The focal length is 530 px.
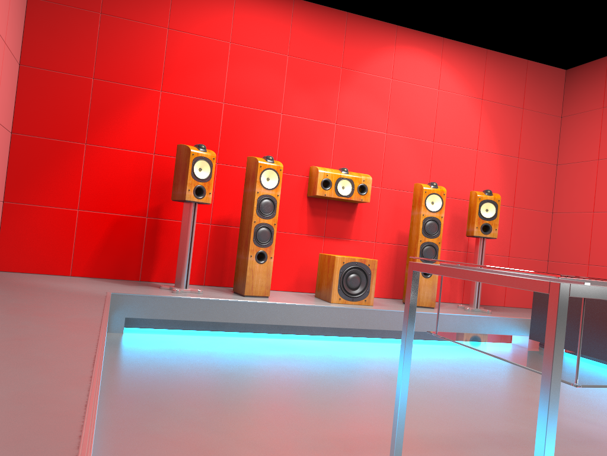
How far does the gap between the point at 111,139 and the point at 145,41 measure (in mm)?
809

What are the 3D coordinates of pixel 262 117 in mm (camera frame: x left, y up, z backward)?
(341, 923, -4412)

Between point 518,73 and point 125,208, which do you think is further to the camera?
point 518,73

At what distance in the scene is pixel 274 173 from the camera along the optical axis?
3893mm

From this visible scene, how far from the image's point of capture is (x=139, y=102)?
4086mm

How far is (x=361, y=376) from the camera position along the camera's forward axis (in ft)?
9.36

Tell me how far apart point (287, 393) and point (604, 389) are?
6.69 feet

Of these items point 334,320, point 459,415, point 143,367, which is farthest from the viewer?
point 334,320

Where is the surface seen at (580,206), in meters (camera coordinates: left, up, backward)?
(-2.70, 0.21, -5.13)

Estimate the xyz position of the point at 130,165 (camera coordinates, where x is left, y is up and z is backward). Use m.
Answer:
(1.34, 0.48, -4.07)

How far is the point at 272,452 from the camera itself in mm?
1732

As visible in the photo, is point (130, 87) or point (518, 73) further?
point (518, 73)

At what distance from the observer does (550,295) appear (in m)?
1.01

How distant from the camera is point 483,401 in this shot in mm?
2624

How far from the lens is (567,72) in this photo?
215 inches

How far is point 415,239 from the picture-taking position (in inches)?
173

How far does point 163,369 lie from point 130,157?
2.04m

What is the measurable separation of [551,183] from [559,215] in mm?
340

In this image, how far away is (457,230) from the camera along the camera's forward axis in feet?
16.6

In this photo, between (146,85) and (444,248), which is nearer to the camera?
(146,85)

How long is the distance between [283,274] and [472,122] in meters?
2.38

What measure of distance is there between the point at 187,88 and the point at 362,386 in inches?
108

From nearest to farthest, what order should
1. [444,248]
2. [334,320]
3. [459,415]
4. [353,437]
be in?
1. [353,437]
2. [459,415]
3. [334,320]
4. [444,248]
